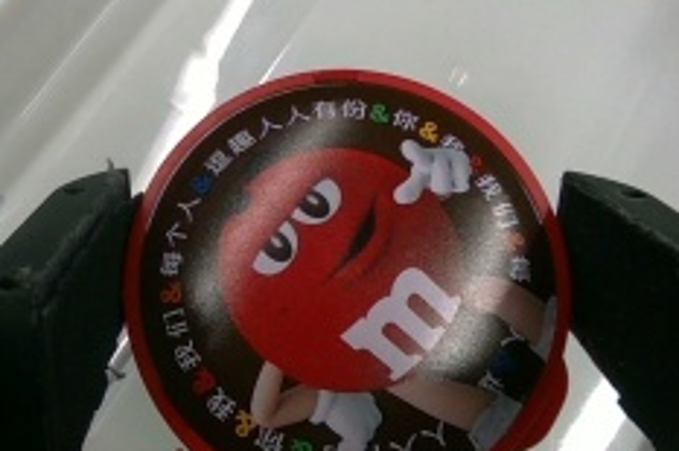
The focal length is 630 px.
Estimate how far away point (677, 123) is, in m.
0.172
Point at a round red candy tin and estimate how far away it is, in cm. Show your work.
Location: (345, 263)
Edge pixels: (126, 292), (566, 292)
Apparent size = 566 - 126 = 440 px
Actual size ≈ 5.3 cm
Depth = focal length * actual size / apparent size = 630 * 5.3 / 440 = 7.6 cm
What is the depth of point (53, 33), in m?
0.170
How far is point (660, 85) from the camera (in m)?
0.176
